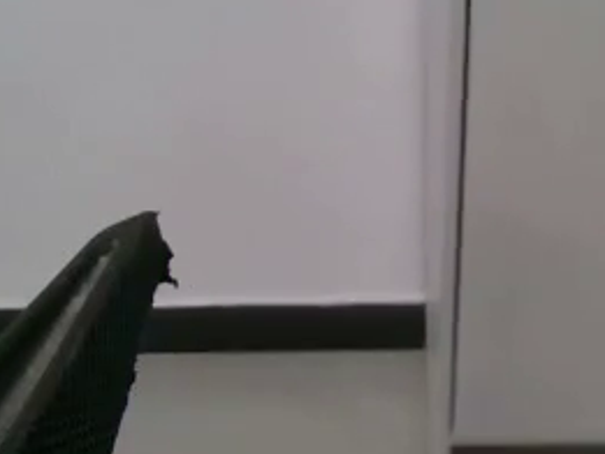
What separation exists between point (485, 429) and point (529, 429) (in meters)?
0.033

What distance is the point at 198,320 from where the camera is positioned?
757 millimetres

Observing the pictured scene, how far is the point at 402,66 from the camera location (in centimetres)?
61.4

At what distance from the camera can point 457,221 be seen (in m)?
0.433

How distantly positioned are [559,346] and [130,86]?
40.2 centimetres

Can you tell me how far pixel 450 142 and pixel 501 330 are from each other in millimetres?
143

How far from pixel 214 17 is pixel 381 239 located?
0.246m

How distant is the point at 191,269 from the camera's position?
73.6 cm

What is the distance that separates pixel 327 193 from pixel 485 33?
33.1cm

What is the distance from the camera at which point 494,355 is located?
48.8cm

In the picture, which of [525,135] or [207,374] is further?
[207,374]

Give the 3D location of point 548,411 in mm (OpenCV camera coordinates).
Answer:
(176, 133, 518)

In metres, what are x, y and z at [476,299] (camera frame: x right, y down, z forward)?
(0.109, 0.046, 0.461)

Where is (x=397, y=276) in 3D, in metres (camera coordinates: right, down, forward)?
(0.093, 0.049, 0.726)

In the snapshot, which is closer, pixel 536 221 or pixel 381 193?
pixel 536 221

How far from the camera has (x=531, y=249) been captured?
437mm

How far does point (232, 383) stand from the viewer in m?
0.740

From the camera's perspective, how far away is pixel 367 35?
23.84 inches

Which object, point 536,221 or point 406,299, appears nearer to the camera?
point 536,221

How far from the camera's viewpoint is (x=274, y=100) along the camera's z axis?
2.103 feet

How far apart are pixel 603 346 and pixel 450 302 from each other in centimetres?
11.4
